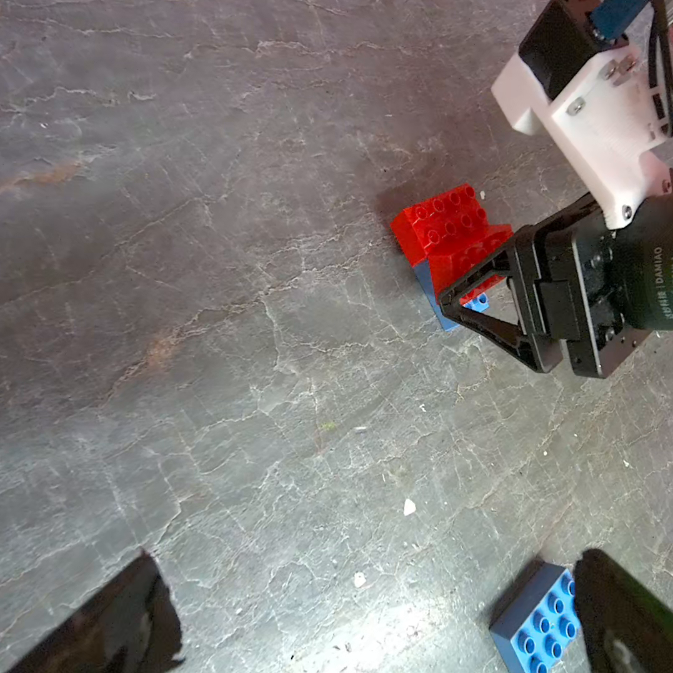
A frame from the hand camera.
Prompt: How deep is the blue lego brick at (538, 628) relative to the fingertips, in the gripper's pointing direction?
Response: For the fingertips to be even with the blue lego brick at (538, 628), the arm must advance 9.2 centimetres.

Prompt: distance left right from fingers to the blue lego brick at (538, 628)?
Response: Relative to the jaws, the side-to-side position of the blue lego brick at (538, 628) is 10.4 centimetres to the right.

